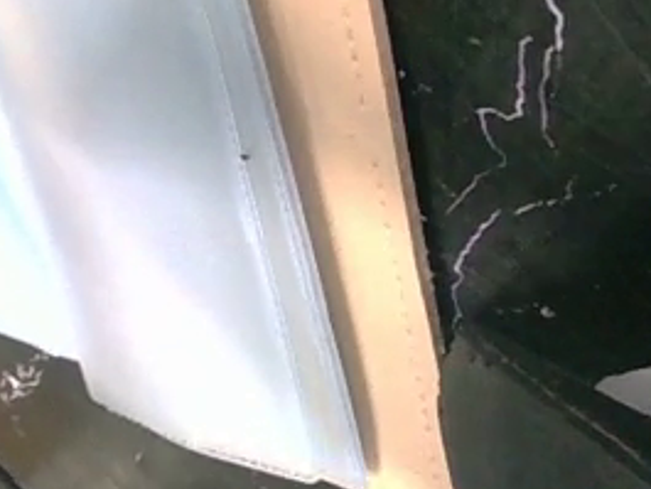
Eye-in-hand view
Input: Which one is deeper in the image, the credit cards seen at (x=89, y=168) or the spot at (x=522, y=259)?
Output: The credit cards seen at (x=89, y=168) is deeper.
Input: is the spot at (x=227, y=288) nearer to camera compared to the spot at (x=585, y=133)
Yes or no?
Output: No
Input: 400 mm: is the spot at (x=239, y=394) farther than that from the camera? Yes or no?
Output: No
